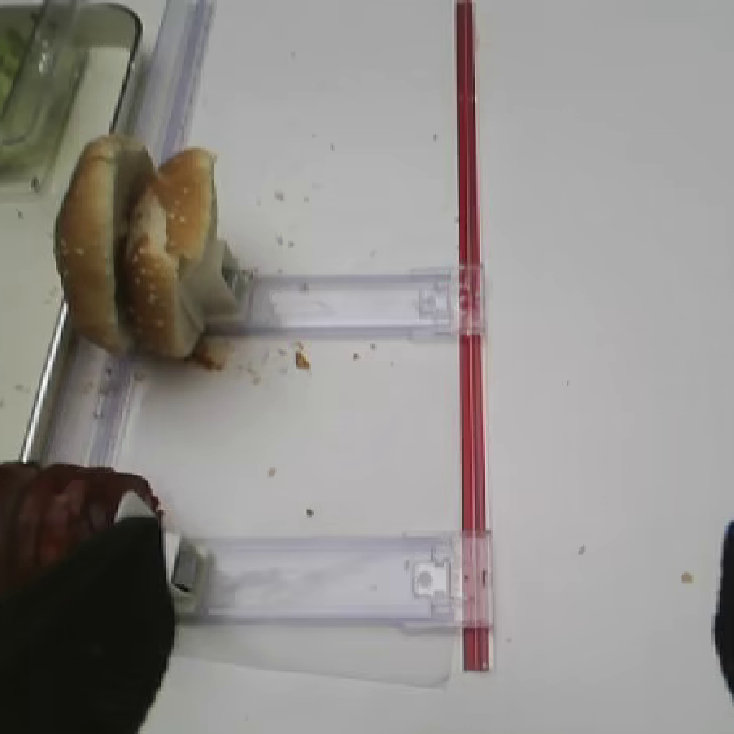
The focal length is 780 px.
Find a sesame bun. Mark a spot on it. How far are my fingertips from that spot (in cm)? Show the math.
Where the fingertips would meet: pixel (444, 579), depth ≈ 11.9 cm
Sesame bun: pixel (113, 173), depth ≈ 29.9 cm
Ahead = object depth − fingertip depth = 29.9 − 11.9 = 18.0 cm
Right of the fingertips ≈ -12.5 cm
Down from the fingertips ≈ -10.5 cm
Total distance = √(ahead² + right² + down²) = √(18.0² + (-12.5)² + (-10.5)²) = 24.3 cm
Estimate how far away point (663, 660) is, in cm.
30.5
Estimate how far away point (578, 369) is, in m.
0.365
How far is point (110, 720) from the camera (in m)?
0.101
